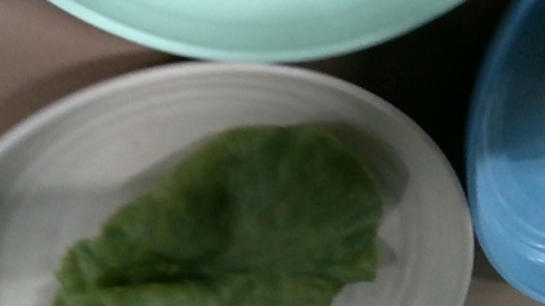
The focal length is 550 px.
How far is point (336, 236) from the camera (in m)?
0.20
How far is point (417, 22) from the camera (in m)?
0.15
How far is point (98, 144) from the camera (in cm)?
17.1
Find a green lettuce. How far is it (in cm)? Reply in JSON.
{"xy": [224, 265], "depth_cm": 20.0}
